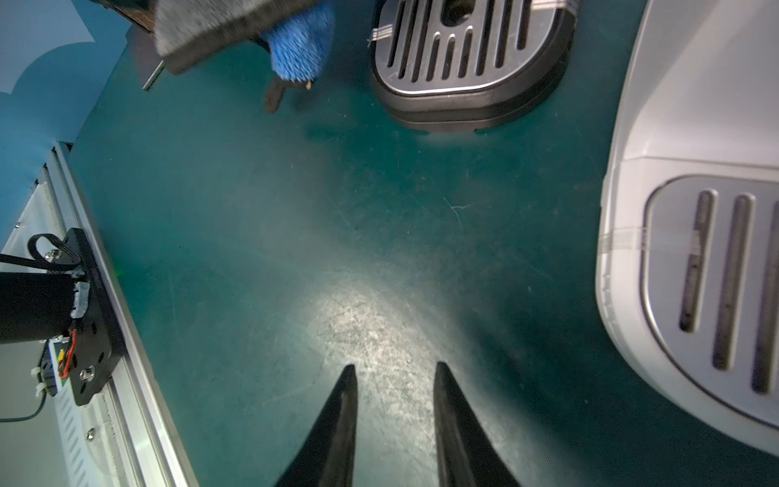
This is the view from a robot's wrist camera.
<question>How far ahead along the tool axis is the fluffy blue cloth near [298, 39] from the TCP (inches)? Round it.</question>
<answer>Approximately 4 inches.</answer>
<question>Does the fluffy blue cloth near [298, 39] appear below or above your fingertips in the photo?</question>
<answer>Above.</answer>
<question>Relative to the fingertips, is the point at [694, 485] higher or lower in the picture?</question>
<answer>Lower.</answer>
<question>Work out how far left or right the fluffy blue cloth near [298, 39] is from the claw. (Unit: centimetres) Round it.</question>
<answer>5 centimetres to the left.</answer>
